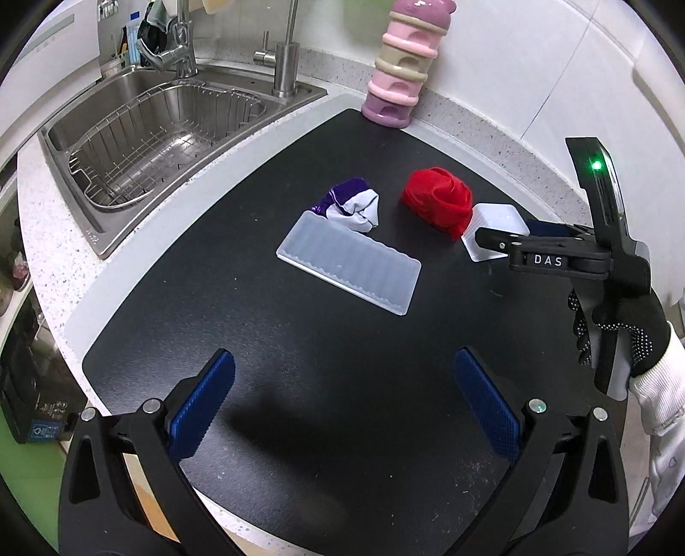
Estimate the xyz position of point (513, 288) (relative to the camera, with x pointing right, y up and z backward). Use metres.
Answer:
(0.181, -0.012, -0.236)

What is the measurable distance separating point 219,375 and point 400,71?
14.19 inches

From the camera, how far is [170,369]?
14.5 cm

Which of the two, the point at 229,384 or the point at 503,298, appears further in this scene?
the point at 503,298

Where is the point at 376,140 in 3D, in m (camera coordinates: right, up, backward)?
(0.045, 0.177, -0.306)

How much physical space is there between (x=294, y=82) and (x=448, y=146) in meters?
0.261

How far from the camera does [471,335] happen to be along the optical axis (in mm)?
201

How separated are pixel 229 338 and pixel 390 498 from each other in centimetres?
16.0

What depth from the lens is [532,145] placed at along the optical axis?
29.7cm

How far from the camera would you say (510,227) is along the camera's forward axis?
22.3 cm

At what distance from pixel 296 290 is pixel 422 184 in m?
0.140

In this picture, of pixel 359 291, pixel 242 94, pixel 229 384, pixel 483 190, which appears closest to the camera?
pixel 229 384

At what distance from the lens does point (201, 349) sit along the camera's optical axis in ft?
0.516

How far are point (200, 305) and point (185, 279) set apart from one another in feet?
0.087

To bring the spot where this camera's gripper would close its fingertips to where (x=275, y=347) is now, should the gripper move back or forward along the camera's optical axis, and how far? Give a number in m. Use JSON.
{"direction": "forward", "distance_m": 0.038}

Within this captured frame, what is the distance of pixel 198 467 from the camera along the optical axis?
118 millimetres

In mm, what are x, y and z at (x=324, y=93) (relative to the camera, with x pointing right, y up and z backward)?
(-29, 298, -350)

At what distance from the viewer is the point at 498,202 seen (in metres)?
0.301

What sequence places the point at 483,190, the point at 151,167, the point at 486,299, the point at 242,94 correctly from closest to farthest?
the point at 486,299, the point at 483,190, the point at 242,94, the point at 151,167

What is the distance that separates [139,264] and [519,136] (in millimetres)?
515

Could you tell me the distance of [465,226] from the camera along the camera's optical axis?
0.747ft

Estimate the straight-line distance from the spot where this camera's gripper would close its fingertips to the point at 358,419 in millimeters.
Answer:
66

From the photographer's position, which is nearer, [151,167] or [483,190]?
[483,190]

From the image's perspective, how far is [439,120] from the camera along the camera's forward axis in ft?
1.156

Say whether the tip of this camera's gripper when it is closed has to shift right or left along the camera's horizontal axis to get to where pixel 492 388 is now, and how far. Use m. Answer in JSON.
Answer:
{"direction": "right", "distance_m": 0.053}

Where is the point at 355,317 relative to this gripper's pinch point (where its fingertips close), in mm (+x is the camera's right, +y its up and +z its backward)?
(10, 5, -60)
